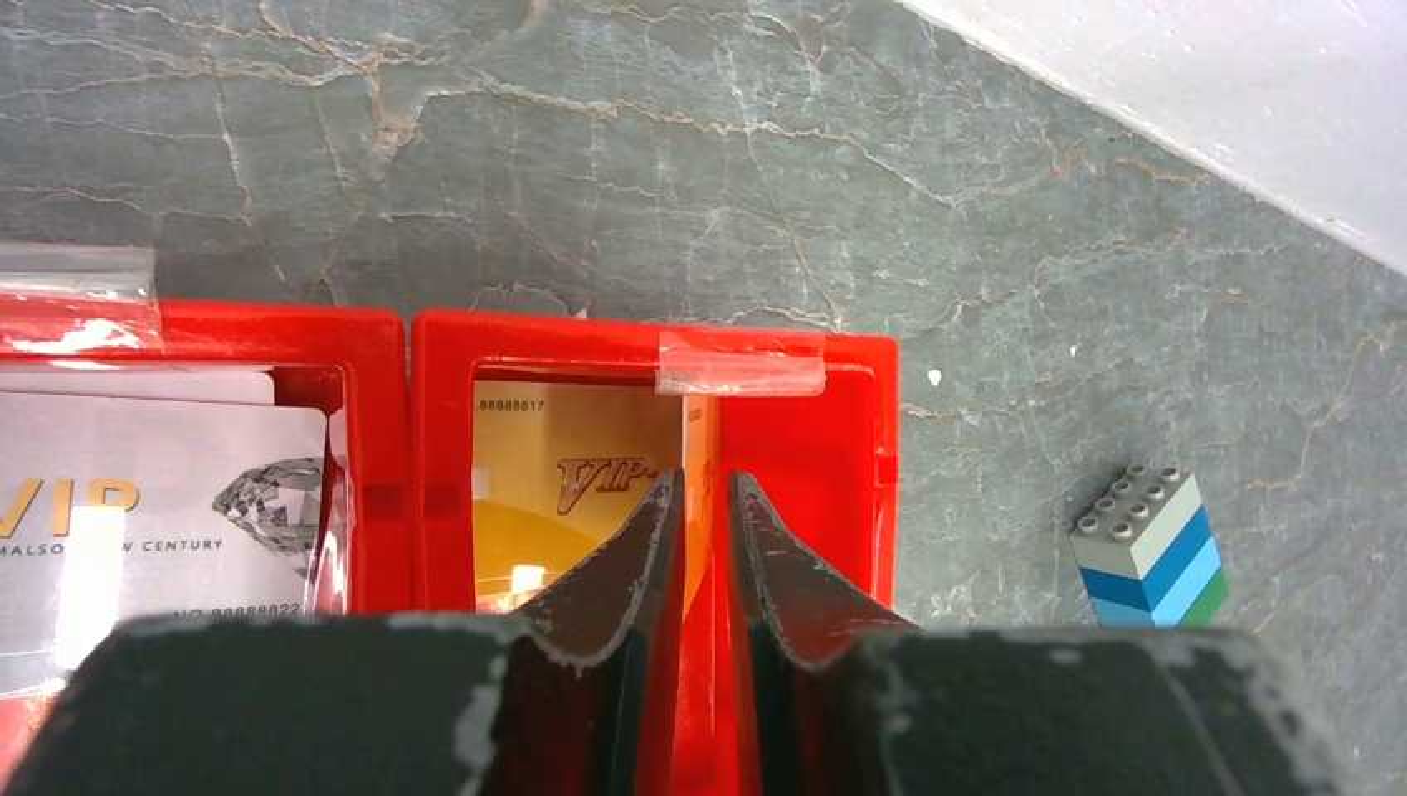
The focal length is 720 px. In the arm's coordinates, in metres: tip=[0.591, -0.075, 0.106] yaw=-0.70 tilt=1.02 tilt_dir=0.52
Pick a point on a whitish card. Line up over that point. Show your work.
Whitish card: at (158, 490)
Going straight down, the gripper lands at: (593, 473)
Gap right in the picture ≈ -0.101 m
Gap up in the picture ≈ 0.000 m
Picture right, in the arm's axes = (cos(yaw), sin(yaw)) = (cos(-0.70), sin(-0.70)) = (0.765, -0.644)
Picture up, in the arm's axes = (-sin(yaw), cos(yaw)) = (0.644, 0.765)
Move = gap right × picture right + gap up × picture up = -0.101 × (0.765, -0.644) + 0.000 × (0.644, 0.765) = (-0.077, 0.065) m
New position = tip + move = (0.591, -0.075) + (-0.077, 0.065) = (0.514, -0.010) m
Distance to move = √((-0.077)² + 0.065²) = 0.101 m
Already lined up (within 0.02 m)? 0.101 ≥ 0.02, so no
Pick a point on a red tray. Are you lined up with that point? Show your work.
Red tray: at (813, 443)
Going straight down, the gripper lands at: (593, 473)
Gap right in the picture ≈ 0.051 m
Gap up in the picture ≈ 0.009 m
Picture right, in the arm's axes = (cos(yaw), sin(yaw)) = (cos(-0.70), sin(-0.70)) = (0.765, -0.644)
Picture up, in the arm's axes = (-sin(yaw), cos(yaw)) = (0.644, 0.765)
Move = gap right × picture right + gap up × picture up = 0.051 × (0.765, -0.644) + 0.009 × (0.644, 0.765) = (0.045, -0.026) m
New position = tip + move = (0.591, -0.075) + (0.045, -0.026) = (0.636, -0.101) m
Distance to move = √(0.045² + (-0.026)²) = 0.052 m
Lined up (within 0.02 m)? 0.052 ≥ 0.02, so no
